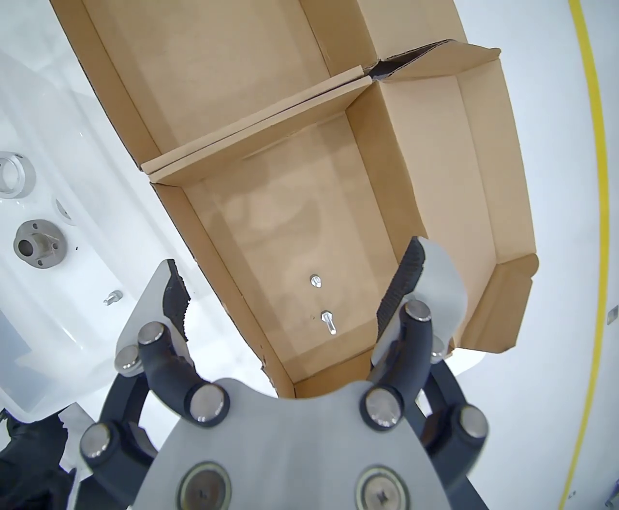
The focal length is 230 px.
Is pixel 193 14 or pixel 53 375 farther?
pixel 53 375

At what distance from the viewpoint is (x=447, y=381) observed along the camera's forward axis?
7.6 centimetres

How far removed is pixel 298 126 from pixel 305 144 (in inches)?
1.11

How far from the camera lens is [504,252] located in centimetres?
36.3

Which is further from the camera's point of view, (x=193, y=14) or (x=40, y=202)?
(x=40, y=202)

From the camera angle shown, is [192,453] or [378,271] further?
[378,271]

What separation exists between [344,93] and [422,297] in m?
0.184

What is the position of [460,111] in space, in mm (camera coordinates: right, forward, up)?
(229, 300, 188)

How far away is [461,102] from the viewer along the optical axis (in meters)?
0.303

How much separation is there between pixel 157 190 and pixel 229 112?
0.115m

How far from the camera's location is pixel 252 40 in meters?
0.230

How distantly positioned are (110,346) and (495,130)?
0.609 m

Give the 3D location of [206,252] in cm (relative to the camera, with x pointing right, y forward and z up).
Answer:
(-9.3, 24.2, -0.6)

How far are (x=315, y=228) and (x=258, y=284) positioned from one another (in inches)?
3.88

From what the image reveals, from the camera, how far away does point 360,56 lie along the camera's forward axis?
8.00 inches

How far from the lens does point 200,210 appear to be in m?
0.262

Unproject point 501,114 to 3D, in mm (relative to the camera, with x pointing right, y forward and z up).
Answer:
(297, 302, 191)

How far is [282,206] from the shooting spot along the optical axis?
274 millimetres

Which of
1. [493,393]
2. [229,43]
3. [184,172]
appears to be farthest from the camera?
[493,393]

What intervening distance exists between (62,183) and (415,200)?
14.56 inches

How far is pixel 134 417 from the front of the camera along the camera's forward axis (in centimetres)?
7.1

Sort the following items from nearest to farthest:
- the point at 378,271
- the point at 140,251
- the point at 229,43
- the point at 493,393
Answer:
1. the point at 229,43
2. the point at 140,251
3. the point at 378,271
4. the point at 493,393

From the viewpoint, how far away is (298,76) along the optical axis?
24.3cm
